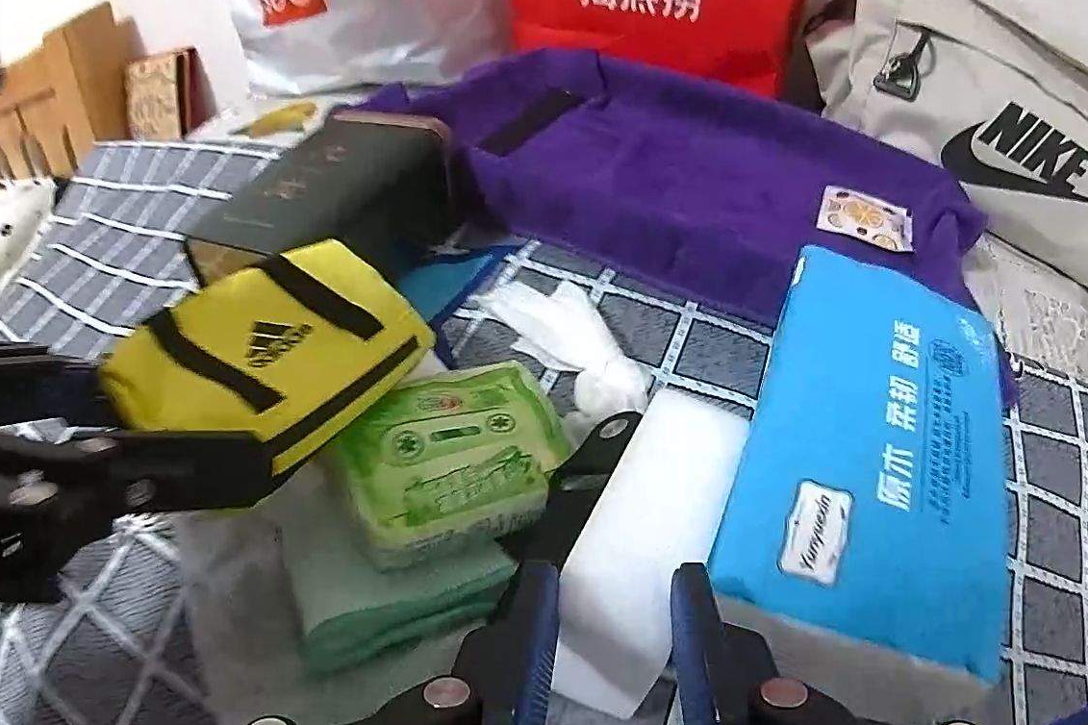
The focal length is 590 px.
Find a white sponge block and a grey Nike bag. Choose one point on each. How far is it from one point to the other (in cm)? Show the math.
White sponge block: pixel (658, 511), depth ≈ 14.5 cm
Grey Nike bag: pixel (1075, 172), depth ≈ 30.0 cm
Gap in the image plane ≈ 38.1 cm
Depth gap = 30.0 − 14.5 = 15.5 cm
Total distance = √(gap in the image plane² + depth gap²) = √(38.1² + 15.5²) = 41.1 cm
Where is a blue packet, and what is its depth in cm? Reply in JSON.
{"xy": [861, 545], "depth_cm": 13.8}
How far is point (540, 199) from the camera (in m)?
0.271
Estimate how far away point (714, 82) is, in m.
0.381
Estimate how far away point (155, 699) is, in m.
0.141
